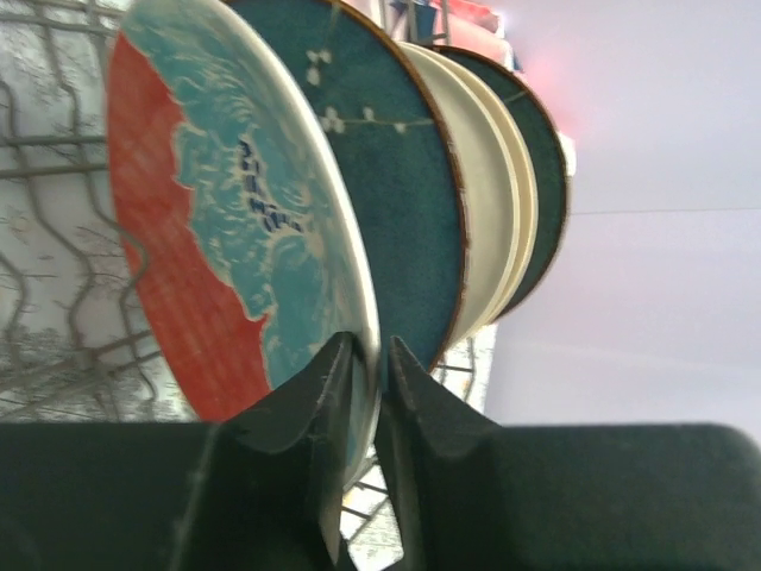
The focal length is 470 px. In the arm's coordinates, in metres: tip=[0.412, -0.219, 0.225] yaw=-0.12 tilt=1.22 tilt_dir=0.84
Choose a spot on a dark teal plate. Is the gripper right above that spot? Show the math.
Dark teal plate: at (524, 106)
Where the gripper would land: (71, 320)
Offset right in the picture ≈ 0.179 m
Offset up in the picture ≈ 0.136 m
Picture right, in the arm's axes = (cos(yaw), sin(yaw)) = (cos(-0.12), sin(-0.12)) = (0.993, -0.120)
Picture up, in the arm's axes = (-sin(yaw), cos(yaw)) = (0.120, 0.993)
Move = offset right · picture right + offset up · picture up = 0.179 · (0.993, -0.120) + 0.136 · (0.120, 0.993) = (0.194, 0.114) m
Goal = tip + move = (0.412, -0.219) + (0.194, 0.114) = (0.606, -0.105) m
Length of the move = √(0.194² + 0.114²) = 0.225 m
Lined up (within 0.02 m)? 0.225 ≥ 0.02, so no
